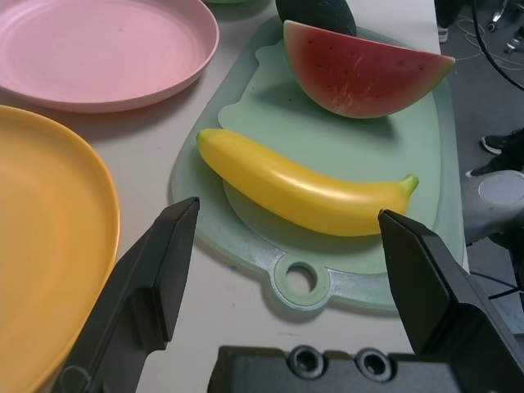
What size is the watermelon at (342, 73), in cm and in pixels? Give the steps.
Real size ≈ 12.1 cm
Edges: (289, 61), (427, 93)
Size in the image = √((427 − 289)² + (93 − 61)²) = 142 px
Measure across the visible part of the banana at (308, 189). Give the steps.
Real size ≈ 13.9 cm
Edges: (208, 165), (404, 212)
Size in the image = √((404 − 208)² + (212 − 165)²) = 202 px
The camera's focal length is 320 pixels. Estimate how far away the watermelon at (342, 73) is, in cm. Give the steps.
Distance = focal length × real size ÷ size in the image = 320 × 12.1 ÷ 142 = 27.3 cm
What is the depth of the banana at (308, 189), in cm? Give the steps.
Distance = focal length × real size ÷ size in the image = 320 × 13.9 ÷ 202 = 22.0 cm
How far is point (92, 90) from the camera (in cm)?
26.3
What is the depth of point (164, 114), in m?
0.268
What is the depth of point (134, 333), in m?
0.080
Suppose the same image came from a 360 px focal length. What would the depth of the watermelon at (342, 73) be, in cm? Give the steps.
Distance = focal length × real size ÷ size in the image = 360 × 12.1 ÷ 142 = 30.7 cm
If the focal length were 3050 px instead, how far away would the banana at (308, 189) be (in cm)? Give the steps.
Distance = focal length × real size ÷ size in the image = 3050 × 13.9 ÷ 202 = 209.9 cm
